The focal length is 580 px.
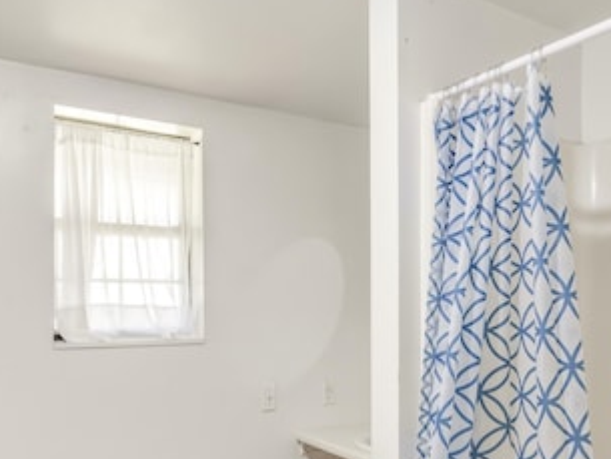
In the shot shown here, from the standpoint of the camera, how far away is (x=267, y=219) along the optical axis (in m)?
2.51

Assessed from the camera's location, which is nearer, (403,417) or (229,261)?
(403,417)

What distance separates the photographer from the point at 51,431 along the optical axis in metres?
1.93

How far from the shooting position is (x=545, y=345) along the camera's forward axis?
116 cm

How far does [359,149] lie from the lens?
2.85 m

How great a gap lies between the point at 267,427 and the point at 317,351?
0.41 meters

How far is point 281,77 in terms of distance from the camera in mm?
2240

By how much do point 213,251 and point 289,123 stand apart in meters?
0.69

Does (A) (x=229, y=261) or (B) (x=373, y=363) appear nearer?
(B) (x=373, y=363)

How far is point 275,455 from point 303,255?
2.89ft

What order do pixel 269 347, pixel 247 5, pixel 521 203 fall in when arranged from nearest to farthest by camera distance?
pixel 521 203 → pixel 247 5 → pixel 269 347

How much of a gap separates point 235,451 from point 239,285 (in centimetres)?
69

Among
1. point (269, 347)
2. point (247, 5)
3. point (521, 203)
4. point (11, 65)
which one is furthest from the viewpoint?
point (269, 347)

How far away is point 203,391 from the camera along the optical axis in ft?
7.36

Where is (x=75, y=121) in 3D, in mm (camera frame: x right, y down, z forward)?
(-858, -390, 2192)

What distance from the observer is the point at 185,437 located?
2.18 metres

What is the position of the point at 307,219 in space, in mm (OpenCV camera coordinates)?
(5, -34, 2621)

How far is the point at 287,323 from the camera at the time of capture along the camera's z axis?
8.17 ft

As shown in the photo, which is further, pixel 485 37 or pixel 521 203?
pixel 485 37

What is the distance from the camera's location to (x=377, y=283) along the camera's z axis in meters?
1.53

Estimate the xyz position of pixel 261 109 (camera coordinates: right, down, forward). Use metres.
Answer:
(-0.19, -0.50, 2.56)

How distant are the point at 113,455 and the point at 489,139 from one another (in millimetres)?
1670

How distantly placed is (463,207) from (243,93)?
127 cm
